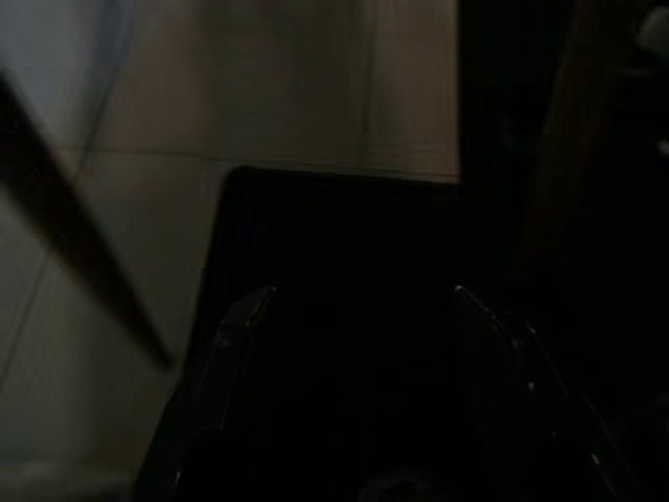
<question>Looking at this photo, what's the depth of the spot at <457, 54>? Round it.</question>
<answer>about 102 cm</answer>
<question>Let me know the depth of the spot at <117, 24>. Round it.</question>
<answer>about 106 cm</answer>
<question>Could you estimate how far the spot at <201, 129> is from the camera? Round it.</question>
<answer>about 94 cm</answer>
<question>Is the spot at <31, 178> farther from the camera than the spot at <420, 109>, or is it the other way around?</question>
<answer>the spot at <420, 109></answer>
<question>Work out how far the spot at <509, 138> is from the camera's viewpoint. Round it.</question>
<answer>about 87 cm</answer>
<question>From this vantage point, how far off is the spot at <88, 155>? Round it.</question>
<answer>about 92 cm</answer>
